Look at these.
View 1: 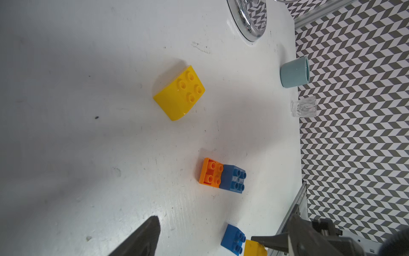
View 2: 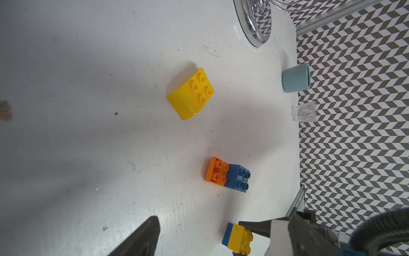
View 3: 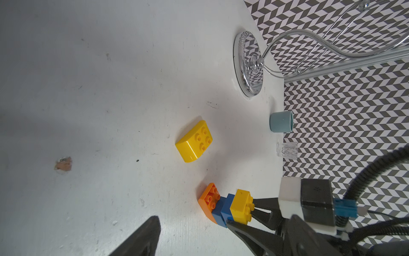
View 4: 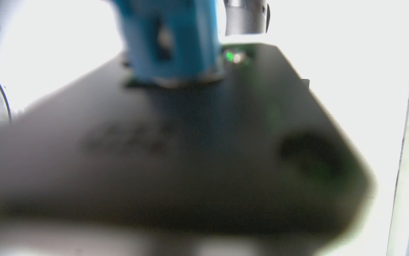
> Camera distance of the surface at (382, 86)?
Approximately 13.9 cm.
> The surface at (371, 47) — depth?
About 13.5 cm from the camera.
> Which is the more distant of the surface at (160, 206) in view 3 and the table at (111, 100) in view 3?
The more distant is the surface at (160, 206) in view 3.
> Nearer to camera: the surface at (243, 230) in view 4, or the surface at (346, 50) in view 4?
The surface at (243, 230) in view 4, by the look of it.
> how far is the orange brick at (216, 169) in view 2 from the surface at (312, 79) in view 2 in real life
It's about 71.0 cm.
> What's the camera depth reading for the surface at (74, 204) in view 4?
Maybe 3.5 cm.
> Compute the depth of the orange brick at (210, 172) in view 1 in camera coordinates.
I'd say 19.4 cm.
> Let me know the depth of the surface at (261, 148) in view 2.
Depth: 35.3 cm.
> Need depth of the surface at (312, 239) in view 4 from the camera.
3.0 cm from the camera.
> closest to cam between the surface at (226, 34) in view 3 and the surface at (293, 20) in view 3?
The surface at (226, 34) in view 3 is the nearer one.
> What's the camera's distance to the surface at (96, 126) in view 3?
Depth: 13.4 cm.
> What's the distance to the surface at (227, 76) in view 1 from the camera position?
Estimated at 25.6 cm.
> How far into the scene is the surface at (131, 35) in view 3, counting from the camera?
The depth is 16.0 cm.
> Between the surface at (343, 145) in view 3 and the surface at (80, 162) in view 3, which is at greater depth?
The surface at (343, 145) in view 3 sits farther back.
